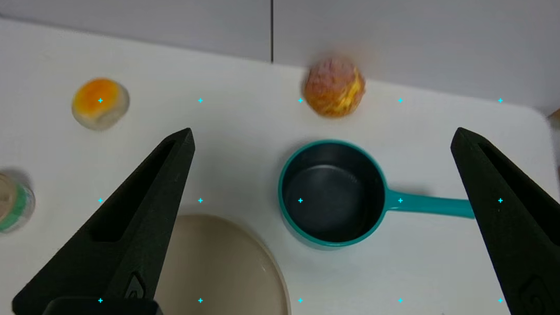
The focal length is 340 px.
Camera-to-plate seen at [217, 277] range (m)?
0.367 m
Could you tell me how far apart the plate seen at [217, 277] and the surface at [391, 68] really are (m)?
0.342 m
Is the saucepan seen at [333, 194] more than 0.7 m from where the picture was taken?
no
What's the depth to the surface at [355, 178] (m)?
0.409 m
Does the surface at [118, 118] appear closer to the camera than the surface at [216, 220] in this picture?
no
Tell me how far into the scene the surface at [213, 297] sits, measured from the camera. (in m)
0.359 m
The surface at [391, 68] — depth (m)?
0.453 m
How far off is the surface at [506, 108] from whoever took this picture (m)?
0.473 m
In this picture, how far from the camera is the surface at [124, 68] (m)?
0.481 m
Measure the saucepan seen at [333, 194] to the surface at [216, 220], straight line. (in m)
0.140 m
